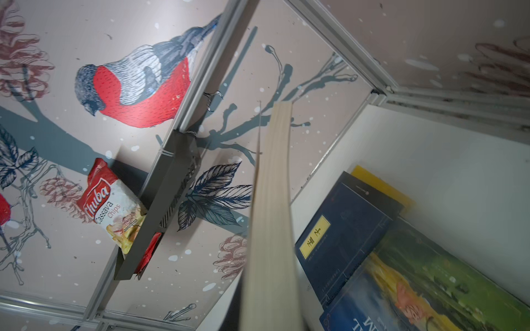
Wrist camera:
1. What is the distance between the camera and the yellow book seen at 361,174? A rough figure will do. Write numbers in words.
Forty-two centimetres
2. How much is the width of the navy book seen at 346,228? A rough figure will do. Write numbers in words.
Thirteen centimetres
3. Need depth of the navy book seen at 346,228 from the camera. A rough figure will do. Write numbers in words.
Thirty-five centimetres
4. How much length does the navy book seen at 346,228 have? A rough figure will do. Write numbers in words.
Twenty-one centimetres
